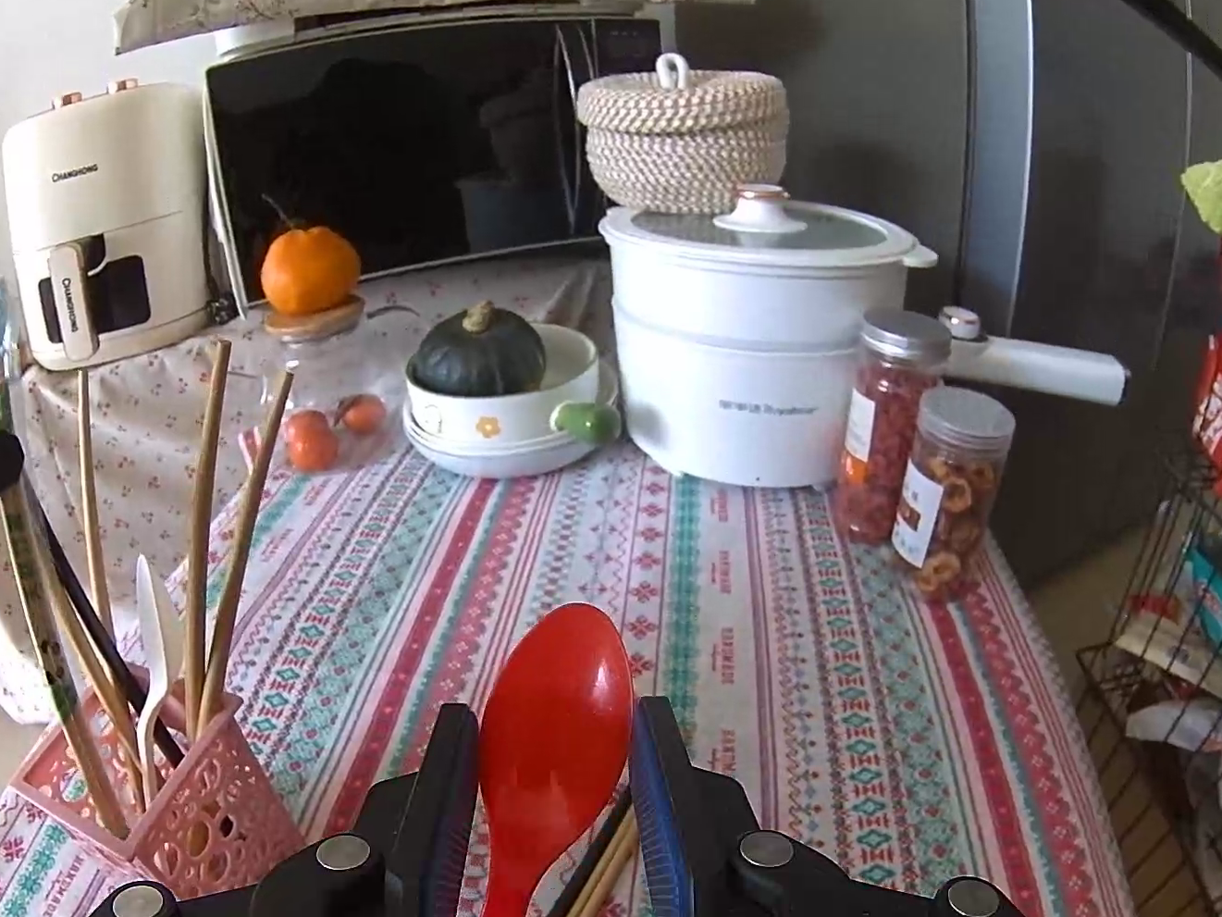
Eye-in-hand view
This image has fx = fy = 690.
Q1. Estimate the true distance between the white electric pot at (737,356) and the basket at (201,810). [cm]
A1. 38.3 cm

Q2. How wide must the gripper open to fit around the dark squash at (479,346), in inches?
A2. 3.8 in

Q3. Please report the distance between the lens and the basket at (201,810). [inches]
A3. 8.0 in

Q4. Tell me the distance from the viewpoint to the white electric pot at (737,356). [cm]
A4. 41.6 cm

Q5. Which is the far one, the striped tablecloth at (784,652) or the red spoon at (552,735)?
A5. The striped tablecloth

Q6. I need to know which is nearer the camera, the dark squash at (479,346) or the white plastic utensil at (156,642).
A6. The white plastic utensil

